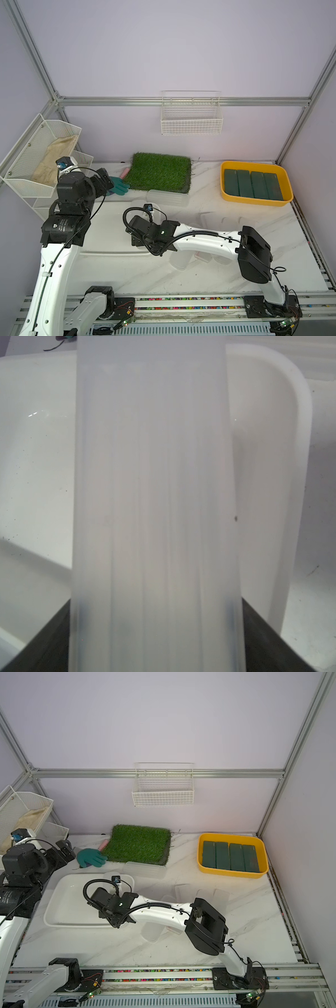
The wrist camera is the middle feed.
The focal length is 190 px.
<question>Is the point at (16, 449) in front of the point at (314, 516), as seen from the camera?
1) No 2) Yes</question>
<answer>1)</answer>
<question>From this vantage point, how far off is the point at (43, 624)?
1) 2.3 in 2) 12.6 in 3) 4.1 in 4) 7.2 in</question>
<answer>4)</answer>
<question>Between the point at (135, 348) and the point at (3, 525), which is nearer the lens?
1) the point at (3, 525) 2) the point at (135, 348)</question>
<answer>2)</answer>
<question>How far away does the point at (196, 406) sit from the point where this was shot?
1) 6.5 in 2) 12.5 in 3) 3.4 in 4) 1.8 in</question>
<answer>3)</answer>
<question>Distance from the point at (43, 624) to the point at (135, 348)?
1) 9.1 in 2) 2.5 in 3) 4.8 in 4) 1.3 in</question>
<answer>1)</answer>
